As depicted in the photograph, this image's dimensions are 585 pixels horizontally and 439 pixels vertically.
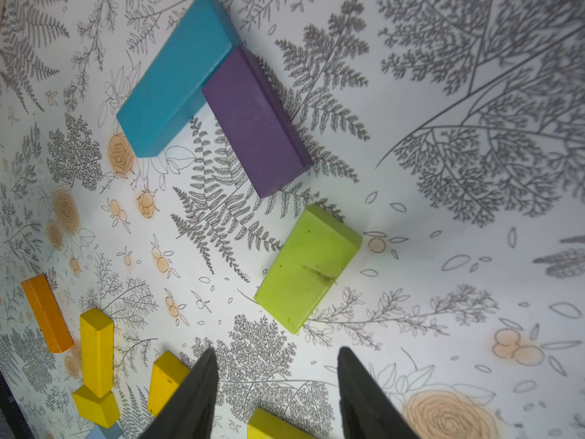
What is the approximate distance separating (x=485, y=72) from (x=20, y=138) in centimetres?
35.8

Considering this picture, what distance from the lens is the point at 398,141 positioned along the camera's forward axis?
110 millimetres

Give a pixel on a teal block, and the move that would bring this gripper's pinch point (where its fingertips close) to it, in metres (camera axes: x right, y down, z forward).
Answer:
(177, 83), offset (-0.054, -0.118, 0.031)

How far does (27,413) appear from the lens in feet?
1.326

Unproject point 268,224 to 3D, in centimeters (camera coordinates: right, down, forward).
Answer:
(-1.4, 0.3, 14.1)

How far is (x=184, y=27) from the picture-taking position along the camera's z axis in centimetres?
11.7

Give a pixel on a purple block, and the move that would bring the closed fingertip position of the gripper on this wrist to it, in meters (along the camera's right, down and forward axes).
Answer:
[253, 122], offset (-0.012, -0.094, 0.020)

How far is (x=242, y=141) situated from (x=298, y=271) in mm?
66

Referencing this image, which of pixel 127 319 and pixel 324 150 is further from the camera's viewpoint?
pixel 127 319

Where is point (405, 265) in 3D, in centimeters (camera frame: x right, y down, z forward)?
(5.2, 2.0, 12.0)

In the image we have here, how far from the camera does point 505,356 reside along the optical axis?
11.4 centimetres

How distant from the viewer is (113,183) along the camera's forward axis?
183mm

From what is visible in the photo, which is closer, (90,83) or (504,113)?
(504,113)

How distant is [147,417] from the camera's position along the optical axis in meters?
0.242

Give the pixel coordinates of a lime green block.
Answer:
(307,266)

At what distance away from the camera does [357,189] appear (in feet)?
0.394

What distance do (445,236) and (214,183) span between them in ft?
0.401

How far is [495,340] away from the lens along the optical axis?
0.372ft

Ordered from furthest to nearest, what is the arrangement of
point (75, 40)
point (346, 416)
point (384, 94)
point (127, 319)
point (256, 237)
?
point (127, 319), point (75, 40), point (256, 237), point (384, 94), point (346, 416)

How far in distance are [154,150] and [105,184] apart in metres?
0.074
